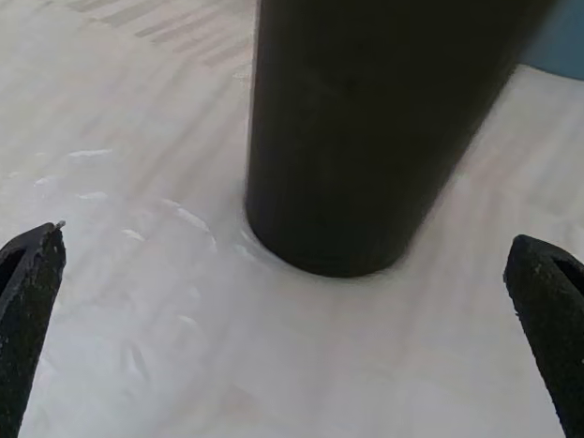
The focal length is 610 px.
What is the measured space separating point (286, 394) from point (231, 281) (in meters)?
0.046

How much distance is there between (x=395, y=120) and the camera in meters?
0.161

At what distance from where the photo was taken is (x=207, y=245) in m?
0.216

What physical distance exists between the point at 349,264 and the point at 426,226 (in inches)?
1.98

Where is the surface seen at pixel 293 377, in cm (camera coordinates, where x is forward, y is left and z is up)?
(17.9, 0.0, -4.6)

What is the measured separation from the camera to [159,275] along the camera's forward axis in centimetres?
20.1

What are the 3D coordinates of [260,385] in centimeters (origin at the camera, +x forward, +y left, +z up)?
(17.5, 0.9, -4.8)

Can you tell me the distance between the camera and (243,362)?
180 mm

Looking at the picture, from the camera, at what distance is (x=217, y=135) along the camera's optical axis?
27.1 cm

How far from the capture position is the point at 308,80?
0.158 meters

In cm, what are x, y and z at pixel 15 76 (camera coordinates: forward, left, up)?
(28.3, 12.9, 6.7)

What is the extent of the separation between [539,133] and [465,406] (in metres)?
0.173

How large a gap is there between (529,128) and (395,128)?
0.577 ft

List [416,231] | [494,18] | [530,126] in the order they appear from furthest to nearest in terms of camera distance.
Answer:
[530,126] → [416,231] → [494,18]

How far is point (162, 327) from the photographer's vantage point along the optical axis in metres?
0.185

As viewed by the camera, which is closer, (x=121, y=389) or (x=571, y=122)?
(x=121, y=389)

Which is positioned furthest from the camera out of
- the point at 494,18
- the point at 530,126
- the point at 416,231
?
the point at 530,126

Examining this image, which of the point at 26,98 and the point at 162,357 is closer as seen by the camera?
the point at 162,357

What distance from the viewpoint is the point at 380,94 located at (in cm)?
15.5

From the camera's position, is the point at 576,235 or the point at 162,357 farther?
the point at 576,235

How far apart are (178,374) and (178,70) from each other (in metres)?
0.181

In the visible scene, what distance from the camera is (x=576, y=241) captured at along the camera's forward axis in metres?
0.250
